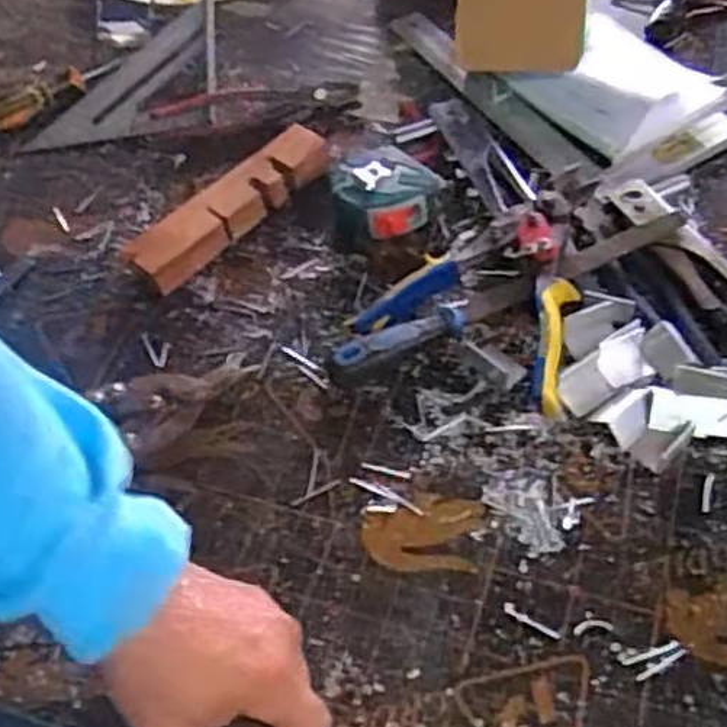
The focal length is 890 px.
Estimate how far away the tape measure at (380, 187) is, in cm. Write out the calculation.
Opposite edges: (329, 186), (445, 186)
True span across the view ≈ 9.9 cm
Span in the image = 445 - 329 = 116 px
Distance from the camera = focal length · true span / span in the image = 890 · 9.9 / 116 = 76.0 cm
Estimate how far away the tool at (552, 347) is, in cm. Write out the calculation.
Opposite edges: (559, 277), (556, 417)
True span across the view ≈ 10.2 cm
Span in the image = √((559 - 556)² + (417 - 277)²) = 140 px
Distance from the camera = focal length · true span / span in the image = 890 · 10.2 / 140 = 64.8 cm
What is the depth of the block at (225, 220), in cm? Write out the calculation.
Opposite edges: (142, 273), (322, 137)
True span across the view ≈ 19.3 cm
Span in the image = √((322 - 142)² + (273 - 137)²) = 226 px
Distance from the camera = focal length · true span / span in the image = 890 · 19.3 / 226 = 76.0 cm
